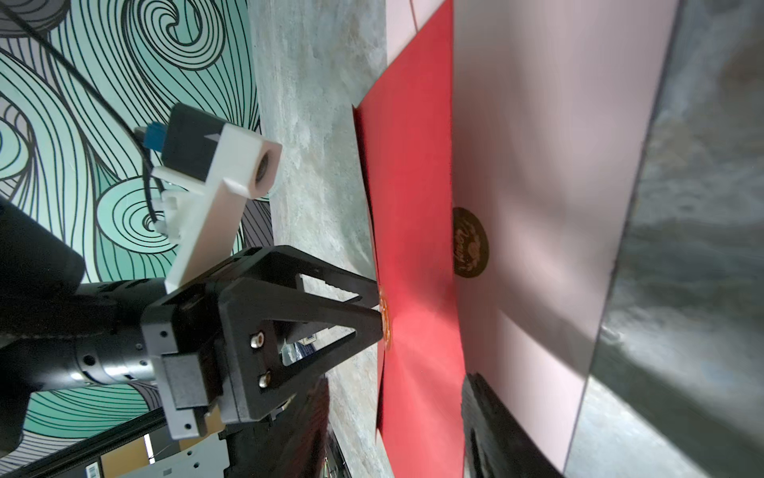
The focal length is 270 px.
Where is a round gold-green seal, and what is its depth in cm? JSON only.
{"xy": [470, 239], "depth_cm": 11.6}
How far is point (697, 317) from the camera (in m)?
0.06
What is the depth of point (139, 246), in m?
0.48
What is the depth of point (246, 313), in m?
0.14
